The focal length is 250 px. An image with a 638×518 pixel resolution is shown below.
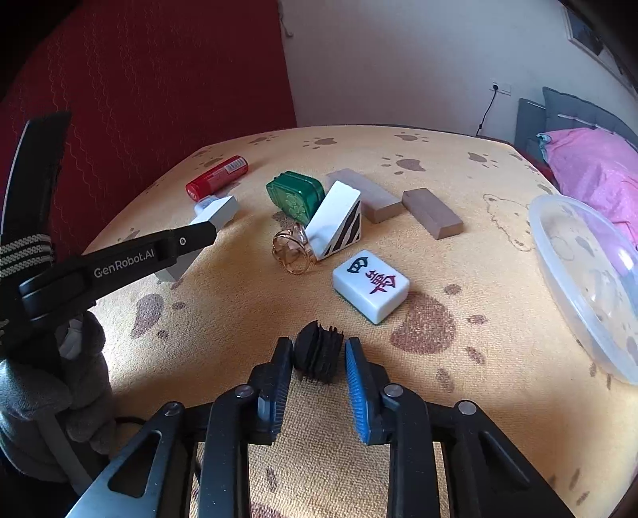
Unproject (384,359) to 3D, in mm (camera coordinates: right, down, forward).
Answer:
(35, 43, 126)

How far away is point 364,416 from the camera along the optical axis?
0.073 metres

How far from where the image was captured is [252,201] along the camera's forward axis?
10.32 inches

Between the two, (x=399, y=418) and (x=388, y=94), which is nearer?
(x=399, y=418)

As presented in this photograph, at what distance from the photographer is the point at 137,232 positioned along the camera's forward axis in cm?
27.3

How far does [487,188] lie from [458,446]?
29.5 cm

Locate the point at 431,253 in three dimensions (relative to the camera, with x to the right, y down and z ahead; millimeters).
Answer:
(85, -21, 174)

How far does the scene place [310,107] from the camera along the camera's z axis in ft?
4.462

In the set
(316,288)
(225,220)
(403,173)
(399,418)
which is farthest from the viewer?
(403,173)

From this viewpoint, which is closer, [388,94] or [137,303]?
[137,303]

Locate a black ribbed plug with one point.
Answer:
(319, 352)

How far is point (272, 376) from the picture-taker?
0.088m

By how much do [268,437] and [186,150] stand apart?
0.711 metres

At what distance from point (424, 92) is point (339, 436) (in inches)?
68.69

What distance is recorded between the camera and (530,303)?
0.130 m

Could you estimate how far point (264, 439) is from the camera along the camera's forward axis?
0.066 meters

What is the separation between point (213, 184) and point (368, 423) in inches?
12.46

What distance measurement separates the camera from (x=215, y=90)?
1.914 feet
